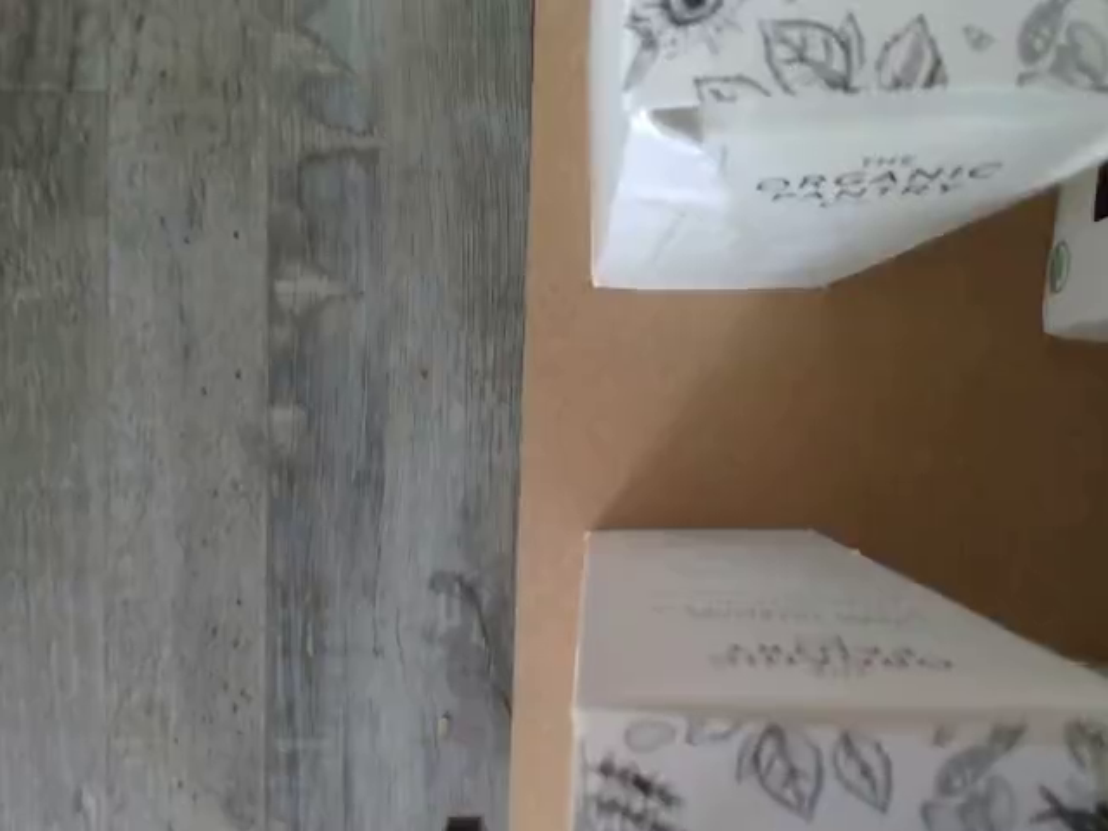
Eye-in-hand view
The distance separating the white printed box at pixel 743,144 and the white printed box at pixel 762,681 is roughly 63 millimeters.
